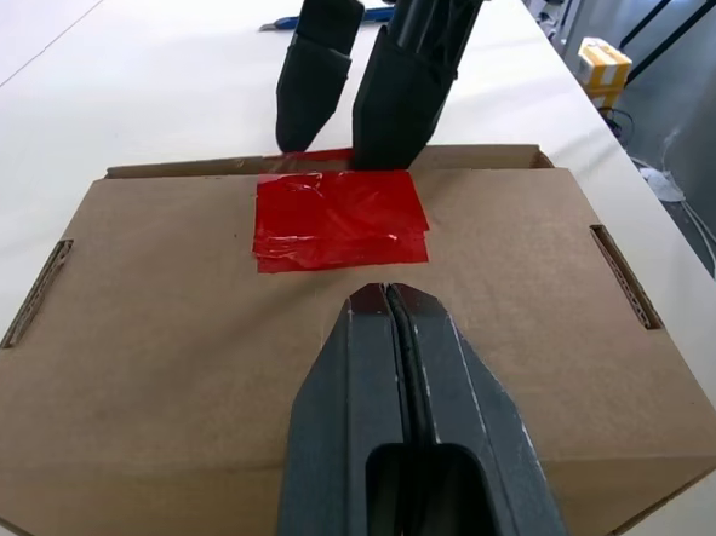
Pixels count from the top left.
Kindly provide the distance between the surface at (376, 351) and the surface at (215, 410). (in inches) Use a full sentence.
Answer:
The surface at (376, 351) and the surface at (215, 410) sit about 1.7in from each other.
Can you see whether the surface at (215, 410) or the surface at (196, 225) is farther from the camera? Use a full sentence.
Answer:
Of the surface at (215, 410) and the surface at (196, 225), the more distant from the viewpoint is the surface at (196, 225).
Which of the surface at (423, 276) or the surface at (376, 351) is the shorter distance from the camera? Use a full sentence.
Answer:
In this photo, of the surface at (423, 276) and the surface at (376, 351), the one closer to the camera is the surface at (376, 351).
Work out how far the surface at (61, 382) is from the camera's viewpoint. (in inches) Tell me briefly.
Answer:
The surface at (61, 382) sits 3.8in from the camera.
